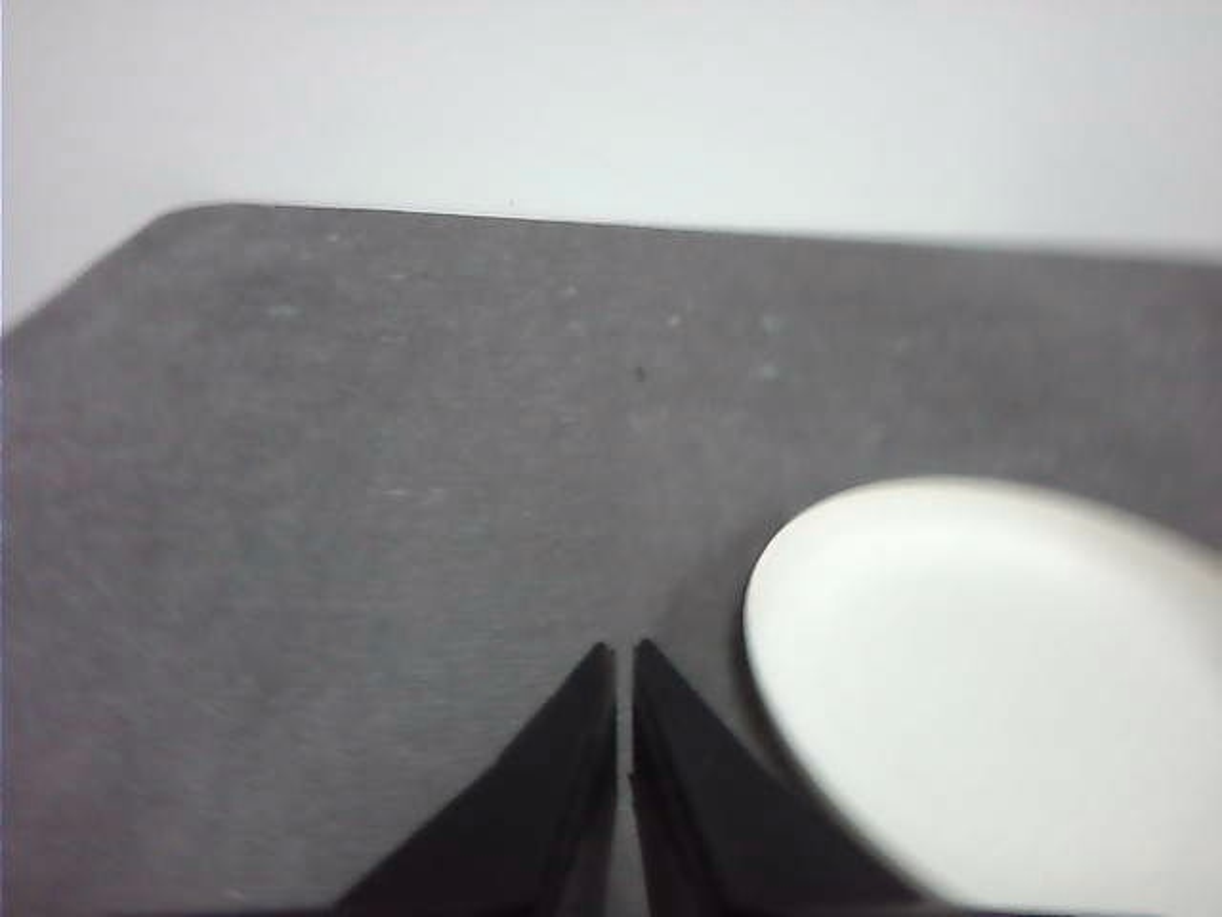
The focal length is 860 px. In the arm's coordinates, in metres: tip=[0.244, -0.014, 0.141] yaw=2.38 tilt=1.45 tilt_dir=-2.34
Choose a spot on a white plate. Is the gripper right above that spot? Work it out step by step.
White plate: pixel (986, 658)
Spot straight below the gripper: below the picture
Offset right in the picture ≈ 0.138 m
Offset up in the picture ≈ 0.145 m
Picture right, in the arm's axes = (cos(yaw), sin(yaw)) = (cos(2.38), sin(2.38)) = (-0.724, 0.690)
Picture up, in the arm's axes = (-sin(yaw), cos(yaw)) = (-0.690, -0.724)
Move = offset right × picture right + offset up × picture up = 0.138 × (-0.724, 0.690) + 0.145 × (-0.690, -0.724) = (-0.200, -0.010) m
Target = tip + move = (0.244, -0.014) + (-0.200, -0.010) = (0.044, -0.024) m
Distance to move = √((-0.200)² + (-0.010)²) = 0.200 m
Lined up (within 0.02 m)? 0.200 ≥ 0.02, so no
